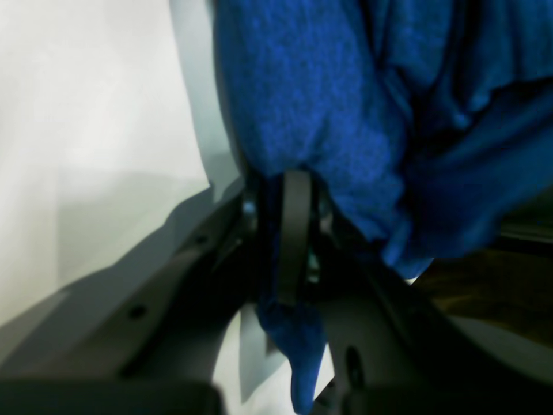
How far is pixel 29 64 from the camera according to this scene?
0.244ft

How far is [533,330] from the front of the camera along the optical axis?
0.70 meters

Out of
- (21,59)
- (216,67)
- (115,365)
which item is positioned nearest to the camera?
(115,365)

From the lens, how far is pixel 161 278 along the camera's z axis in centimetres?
7.1

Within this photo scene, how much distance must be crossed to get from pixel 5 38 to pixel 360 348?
108mm

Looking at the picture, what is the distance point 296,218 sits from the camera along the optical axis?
0.305 feet

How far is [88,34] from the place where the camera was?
8.2 cm

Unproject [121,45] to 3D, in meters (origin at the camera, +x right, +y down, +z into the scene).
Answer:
(-0.043, -0.045, 0.088)

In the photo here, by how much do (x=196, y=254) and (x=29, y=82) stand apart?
5.6cm

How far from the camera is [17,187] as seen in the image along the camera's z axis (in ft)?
0.25

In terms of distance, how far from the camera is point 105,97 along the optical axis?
87 millimetres

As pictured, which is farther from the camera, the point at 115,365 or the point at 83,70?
the point at 83,70

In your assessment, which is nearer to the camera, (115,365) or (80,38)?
(115,365)

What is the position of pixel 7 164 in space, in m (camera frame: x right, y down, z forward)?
(-0.063, -0.010, 0.074)

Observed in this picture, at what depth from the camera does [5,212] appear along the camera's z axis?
0.248 feet

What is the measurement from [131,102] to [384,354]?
0.305 feet

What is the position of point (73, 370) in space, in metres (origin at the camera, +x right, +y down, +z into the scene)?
(-0.032, 0.026, 0.050)

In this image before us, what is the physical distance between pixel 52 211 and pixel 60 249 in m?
0.01

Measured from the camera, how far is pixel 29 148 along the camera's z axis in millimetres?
77

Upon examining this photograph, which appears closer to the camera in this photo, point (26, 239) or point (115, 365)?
point (115, 365)

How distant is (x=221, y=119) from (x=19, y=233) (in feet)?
0.22

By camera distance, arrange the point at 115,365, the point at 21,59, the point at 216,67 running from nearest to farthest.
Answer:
the point at 115,365, the point at 21,59, the point at 216,67

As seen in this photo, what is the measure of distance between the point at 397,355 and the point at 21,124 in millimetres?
98
